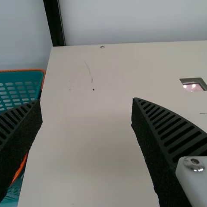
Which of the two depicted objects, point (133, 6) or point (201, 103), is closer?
point (201, 103)

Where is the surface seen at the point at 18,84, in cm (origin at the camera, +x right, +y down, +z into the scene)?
(-29.1, -6.6, 56.5)

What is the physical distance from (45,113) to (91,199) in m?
0.20

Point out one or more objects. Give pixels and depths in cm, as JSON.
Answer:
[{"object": "basket", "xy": [7, 71], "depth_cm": 54.0}]

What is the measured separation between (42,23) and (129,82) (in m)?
0.36

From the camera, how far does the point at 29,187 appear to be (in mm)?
268

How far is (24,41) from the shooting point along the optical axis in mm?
584

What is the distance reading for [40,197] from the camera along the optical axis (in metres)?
0.26

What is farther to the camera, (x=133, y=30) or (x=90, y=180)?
(x=133, y=30)

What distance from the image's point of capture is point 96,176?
284mm

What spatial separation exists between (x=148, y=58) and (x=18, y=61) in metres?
0.49

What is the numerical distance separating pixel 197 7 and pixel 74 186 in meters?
0.65

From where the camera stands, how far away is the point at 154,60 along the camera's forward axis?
1.655 feet

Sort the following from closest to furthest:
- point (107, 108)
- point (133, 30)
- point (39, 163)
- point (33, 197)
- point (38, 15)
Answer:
point (33, 197), point (39, 163), point (107, 108), point (38, 15), point (133, 30)

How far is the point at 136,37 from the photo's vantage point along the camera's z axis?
60.9 centimetres

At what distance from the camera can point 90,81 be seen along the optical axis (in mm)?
439

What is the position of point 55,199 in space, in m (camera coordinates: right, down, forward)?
(-0.074, 0.149, 0.258)

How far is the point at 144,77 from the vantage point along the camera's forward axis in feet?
1.49
